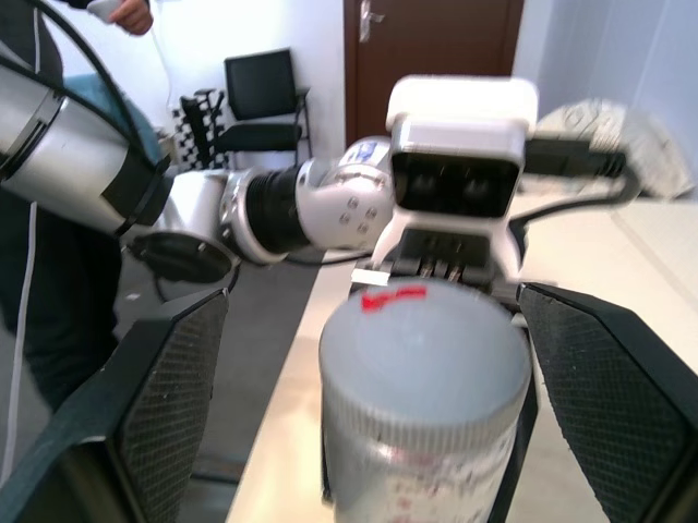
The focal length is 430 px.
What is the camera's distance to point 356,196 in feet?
0.810

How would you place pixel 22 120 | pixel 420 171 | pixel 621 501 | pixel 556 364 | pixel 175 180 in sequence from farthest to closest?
pixel 175 180, pixel 22 120, pixel 420 171, pixel 556 364, pixel 621 501

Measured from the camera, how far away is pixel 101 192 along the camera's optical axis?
0.842ft

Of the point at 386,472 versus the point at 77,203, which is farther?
the point at 77,203

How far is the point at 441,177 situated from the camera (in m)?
0.148

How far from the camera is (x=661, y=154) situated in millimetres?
1066

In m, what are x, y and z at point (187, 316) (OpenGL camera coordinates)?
(-0.029, -0.011, -0.079)

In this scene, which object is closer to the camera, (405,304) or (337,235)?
(405,304)

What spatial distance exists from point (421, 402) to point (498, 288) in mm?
81

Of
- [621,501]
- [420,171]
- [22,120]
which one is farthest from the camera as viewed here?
[22,120]

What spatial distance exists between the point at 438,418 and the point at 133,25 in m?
0.958

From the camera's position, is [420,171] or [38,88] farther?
[38,88]

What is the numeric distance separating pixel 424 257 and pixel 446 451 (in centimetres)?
9.6

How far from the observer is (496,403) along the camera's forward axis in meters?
0.088

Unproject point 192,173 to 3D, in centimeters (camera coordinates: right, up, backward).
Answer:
(-10.5, 5.9, -29.9)

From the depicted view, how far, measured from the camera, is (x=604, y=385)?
71mm

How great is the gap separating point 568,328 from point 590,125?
1.404 m

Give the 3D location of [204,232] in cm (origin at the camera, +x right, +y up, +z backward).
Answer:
(-9.1, 1.7, -28.3)

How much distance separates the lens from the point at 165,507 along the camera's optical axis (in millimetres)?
67

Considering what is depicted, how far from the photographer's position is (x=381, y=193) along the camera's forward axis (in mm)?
243

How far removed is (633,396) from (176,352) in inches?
2.85

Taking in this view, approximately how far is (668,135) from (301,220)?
3.984 feet

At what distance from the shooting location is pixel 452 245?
0.549 feet
